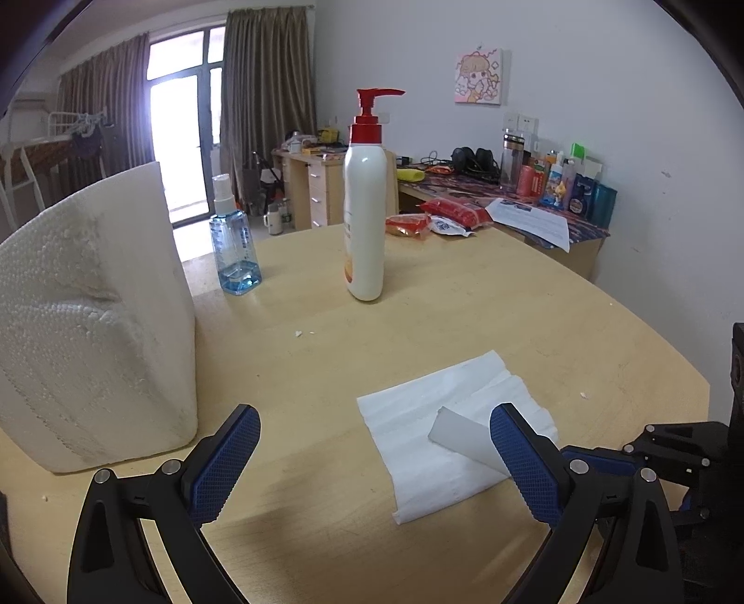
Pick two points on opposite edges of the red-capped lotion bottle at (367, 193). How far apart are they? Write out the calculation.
Physical size ≈ 3.5 cm
Endpoints: (344, 191), (386, 196)
Apparent size = √((386 − 344)² + (196 − 191)²) = 42 px
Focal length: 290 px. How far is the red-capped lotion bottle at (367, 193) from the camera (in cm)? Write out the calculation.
Depth = focal length × physical size / apparent size = 290 × 3.5 / 42 = 24.2 cm
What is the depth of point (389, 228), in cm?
41.6
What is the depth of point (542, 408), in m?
0.171
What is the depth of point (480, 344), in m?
0.231
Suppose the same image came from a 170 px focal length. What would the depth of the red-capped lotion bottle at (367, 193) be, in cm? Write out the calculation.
Depth = focal length × physical size / apparent size = 170 × 3.5 / 42 = 14.2 cm
